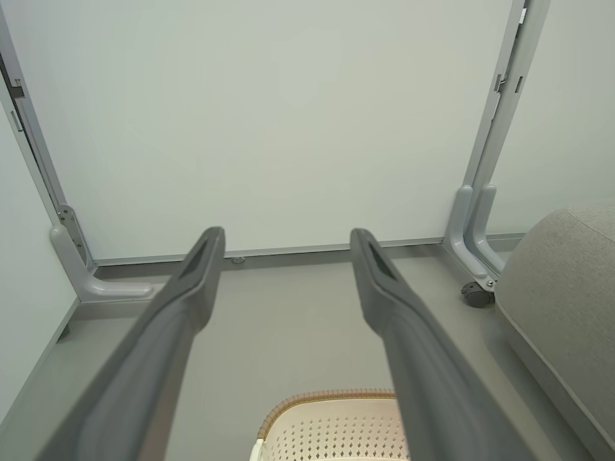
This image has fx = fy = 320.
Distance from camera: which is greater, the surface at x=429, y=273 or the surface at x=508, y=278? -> The surface at x=429, y=273
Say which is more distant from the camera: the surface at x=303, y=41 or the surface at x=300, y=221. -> The surface at x=300, y=221
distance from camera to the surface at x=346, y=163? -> 0.732 m
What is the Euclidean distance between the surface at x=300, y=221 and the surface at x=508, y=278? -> 0.446 m
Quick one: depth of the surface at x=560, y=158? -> 0.833 m
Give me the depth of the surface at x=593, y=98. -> 0.757 m
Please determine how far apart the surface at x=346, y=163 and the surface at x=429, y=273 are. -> 0.395 m
